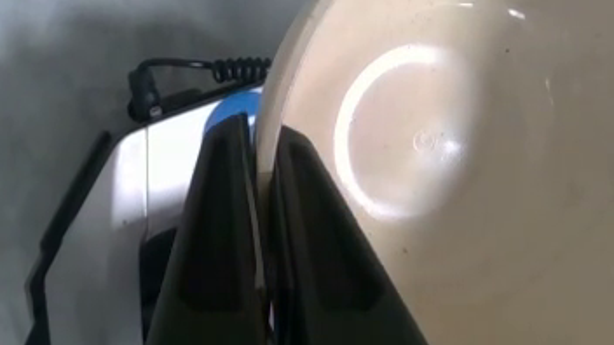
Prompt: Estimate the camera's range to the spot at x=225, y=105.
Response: Depth: 49.1 centimetres.

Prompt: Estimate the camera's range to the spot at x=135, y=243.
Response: Depth: 46.8 centimetres.

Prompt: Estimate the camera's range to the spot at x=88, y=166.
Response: Depth: 46.7 centimetres.

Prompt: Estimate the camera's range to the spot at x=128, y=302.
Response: Depth: 47.5 centimetres.

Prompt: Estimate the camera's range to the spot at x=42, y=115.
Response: Depth: 62.6 centimetres.

